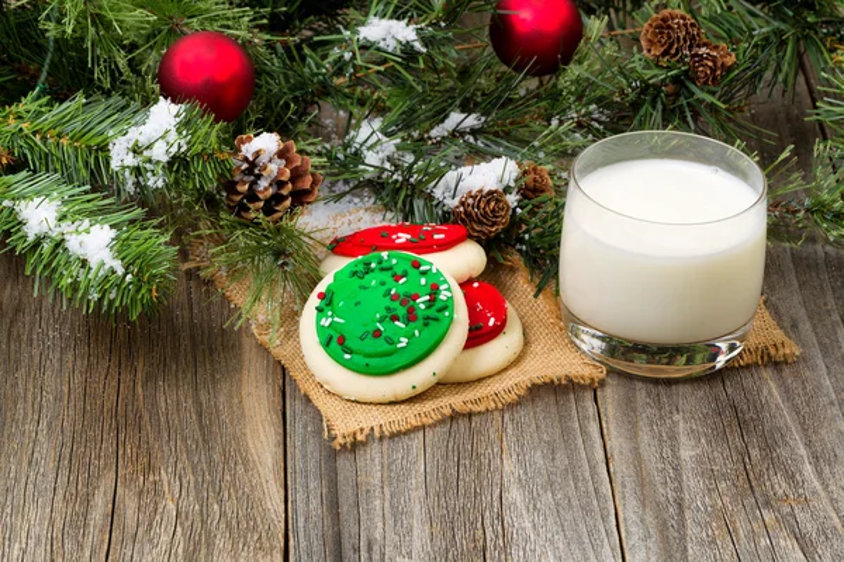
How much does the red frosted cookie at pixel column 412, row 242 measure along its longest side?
74 mm end to end.

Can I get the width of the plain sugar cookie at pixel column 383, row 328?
Looks like 67 mm.

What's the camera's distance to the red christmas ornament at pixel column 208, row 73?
That's 750 mm.

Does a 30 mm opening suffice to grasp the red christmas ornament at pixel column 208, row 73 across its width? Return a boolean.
False

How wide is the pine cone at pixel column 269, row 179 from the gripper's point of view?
I'd put it at 46 mm.

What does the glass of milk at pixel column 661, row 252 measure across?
It measures about 90 mm.

